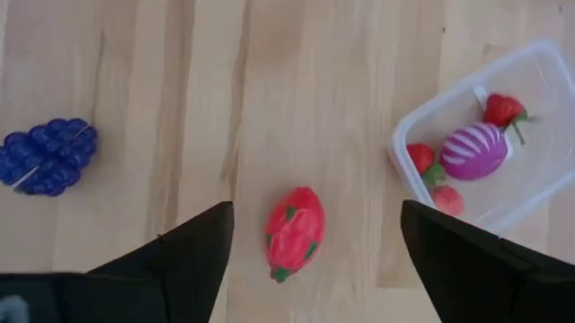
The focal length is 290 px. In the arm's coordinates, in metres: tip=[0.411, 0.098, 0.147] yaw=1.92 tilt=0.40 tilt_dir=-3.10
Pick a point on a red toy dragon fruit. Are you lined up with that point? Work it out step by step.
Red toy dragon fruit: at (296, 221)
Going straight down, the gripper lands at: (279, 187)
Offset right in the image ≈ 0.009 m
Offset up in the image ≈ -0.024 m
Image right, in the arm's axes = (cos(yaw), sin(yaw)) = (cos(1.92), sin(1.92)) = (-0.342, 0.940)
Image up, in the arm's axes = (-sin(yaw), cos(yaw)) = (-0.940, -0.342)
Move = offset right * image right + offset up * image up = 0.009 * (-0.342, 0.940) + (-0.024) * (-0.940, -0.342) = (0.019, 0.017) m
Target = tip + move = (0.411, 0.098) + (0.019, 0.017) = (0.430, 0.115) m
Distance to move = sqrt(0.019^2 + 0.017^2) = 0.025 m
Lined up (within 0.02 m)? 0.025 >= 0.02, so no
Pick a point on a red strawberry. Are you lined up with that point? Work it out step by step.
Red strawberry: at (422, 153)
Going straight down, the gripper lands at: (279, 187)
Offset right in the image ≈ 0.121 m
Offset up in the image ≈ 0.029 m
Image right, in the arm's axes = (cos(yaw), sin(yaw)) = (cos(1.92), sin(1.92)) = (-0.342, 0.940)
Image up, in the arm's axes = (-sin(yaw), cos(yaw)) = (-0.940, -0.342)
Move = offset right * image right + offset up * image up = 0.121 * (-0.342, 0.940) + 0.029 * (-0.940, -0.342) = (-0.069, 0.104) m
Target = tip + move = (0.411, 0.098) + (-0.069, 0.104) = (0.342, 0.202) m
Distance to move = sqrt((-0.069)^2 + 0.104^2) = 0.125 m
Lined up (within 0.02 m)? 0.125 >= 0.02, so no
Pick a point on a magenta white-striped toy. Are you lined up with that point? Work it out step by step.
Magenta white-striped toy: at (473, 149)
Going straight down, the gripper lands at: (279, 187)
Offset right in the image ≈ 0.160 m
Offset up in the image ≈ 0.032 m
Image right, in the arm's axes = (cos(yaw), sin(yaw)) = (cos(1.92), sin(1.92)) = (-0.342, 0.940)
Image up, in the arm's axes = (-sin(yaw), cos(yaw)) = (-0.940, -0.342)
Move = offset right * image right + offset up * image up = 0.160 * (-0.342, 0.940) + 0.032 * (-0.940, -0.342) = (-0.085, 0.139) m
Target = tip + move = (0.411, 0.098) + (-0.085, 0.139) = (0.326, 0.237) m
Distance to move = sqrt((-0.085)^2 + 0.139^2) = 0.163 m
Lined up (within 0.02 m)? 0.163 >= 0.02, so no
